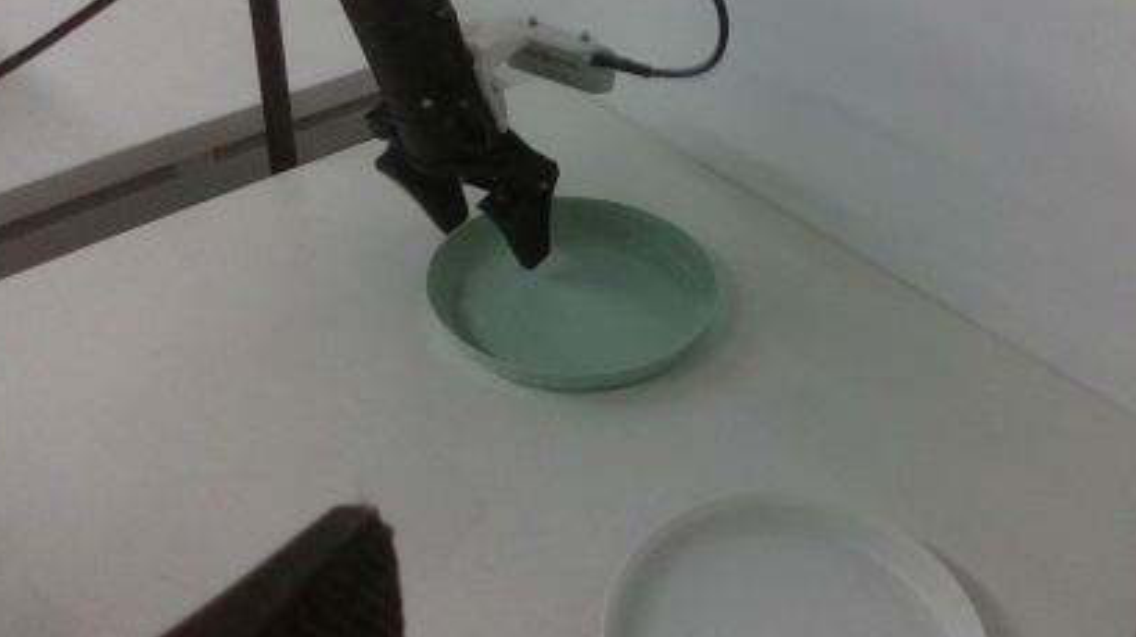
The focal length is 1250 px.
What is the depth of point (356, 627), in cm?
10.2
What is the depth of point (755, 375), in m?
0.754
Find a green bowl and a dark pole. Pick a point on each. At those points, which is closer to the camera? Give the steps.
Green bowl: at (577, 325), depth ~ 78.0 cm
Dark pole: at (275, 103), depth ~ 87.8 cm
Compare the depths: 78.0 < 87.8
Closer: green bowl
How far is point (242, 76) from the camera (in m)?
1.005
